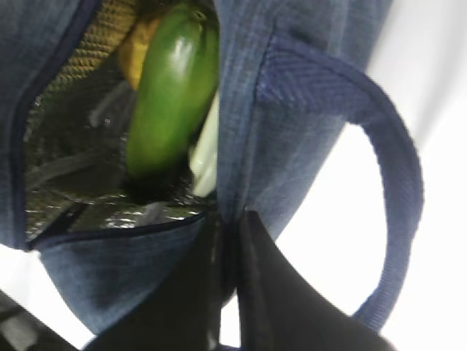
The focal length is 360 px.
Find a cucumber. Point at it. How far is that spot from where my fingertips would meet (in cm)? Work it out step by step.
Where the fingertips would meet: at (231, 237), depth ≈ 12.1 cm
Cucumber: at (177, 87), depth ≈ 16.7 cm
Ahead = object depth - fingertip depth = 16.7 - 12.1 = 4.6 cm
Right of the fingertips ≈ -2.6 cm
Down from the fingertips ≈ -6.0 cm
Straight-line distance = √(ahead² + right² + down²) = √(4.6² + (-2.6)² + (-6.0)²) = 8.0 cm
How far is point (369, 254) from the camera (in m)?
0.259
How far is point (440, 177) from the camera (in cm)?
23.7
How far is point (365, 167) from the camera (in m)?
0.253
